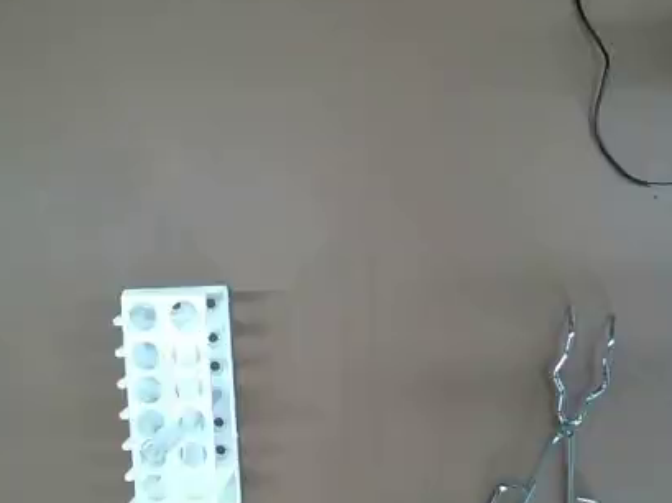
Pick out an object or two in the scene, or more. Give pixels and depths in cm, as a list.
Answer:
- rack (178, 419): 52.0 cm

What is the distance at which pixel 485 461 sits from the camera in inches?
23.76

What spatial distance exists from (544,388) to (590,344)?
6.0 centimetres

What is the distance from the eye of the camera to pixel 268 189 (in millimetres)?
608

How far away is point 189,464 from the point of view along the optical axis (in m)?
0.522

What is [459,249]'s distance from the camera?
1.976 feet

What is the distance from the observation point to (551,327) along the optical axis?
1.968ft

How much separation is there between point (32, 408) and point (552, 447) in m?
0.513

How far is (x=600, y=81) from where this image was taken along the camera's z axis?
0.596 metres

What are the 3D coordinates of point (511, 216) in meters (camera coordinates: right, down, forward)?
(0.164, -0.032, 0.600)

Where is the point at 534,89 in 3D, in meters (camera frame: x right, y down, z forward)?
(0.182, -0.147, 0.598)

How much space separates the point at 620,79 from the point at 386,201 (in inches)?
9.41

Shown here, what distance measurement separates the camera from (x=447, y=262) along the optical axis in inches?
23.73

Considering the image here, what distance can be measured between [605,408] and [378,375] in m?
0.221

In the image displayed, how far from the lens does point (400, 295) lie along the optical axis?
605 mm
